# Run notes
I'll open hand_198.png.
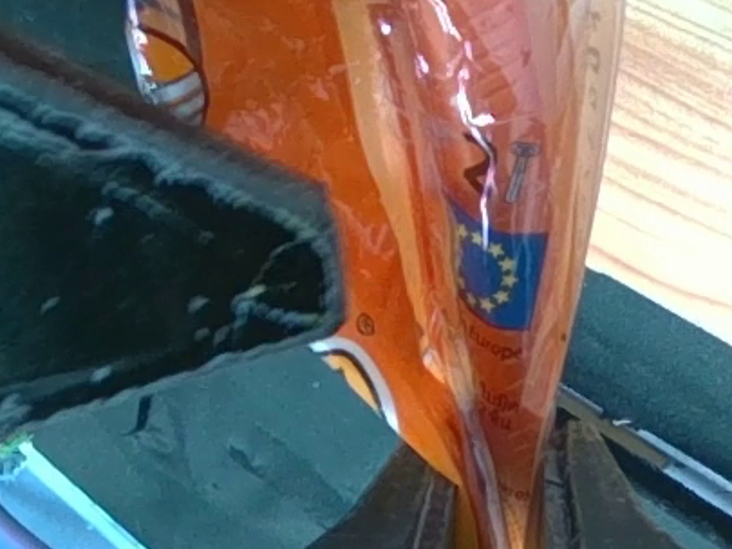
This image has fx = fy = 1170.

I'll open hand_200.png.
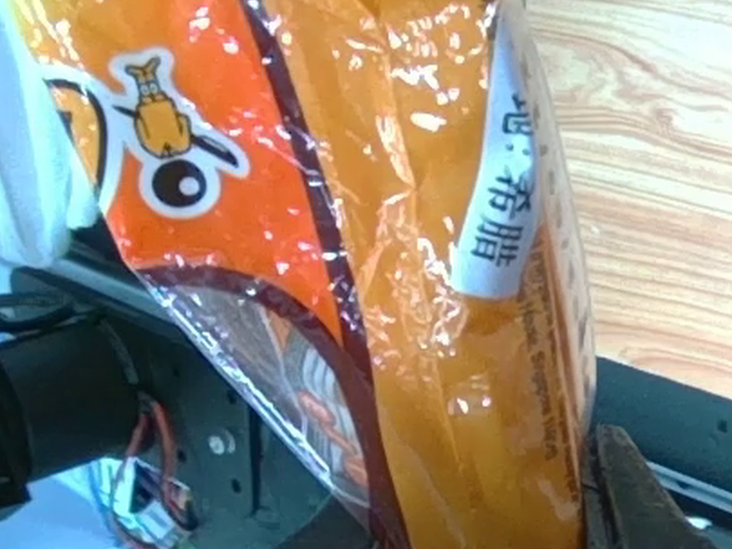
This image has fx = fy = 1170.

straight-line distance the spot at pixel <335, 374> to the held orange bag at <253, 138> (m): 0.021
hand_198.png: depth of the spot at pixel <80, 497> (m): 0.382
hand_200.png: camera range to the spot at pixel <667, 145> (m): 0.312
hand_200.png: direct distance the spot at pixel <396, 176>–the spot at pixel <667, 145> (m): 0.235
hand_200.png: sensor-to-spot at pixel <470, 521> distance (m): 0.101
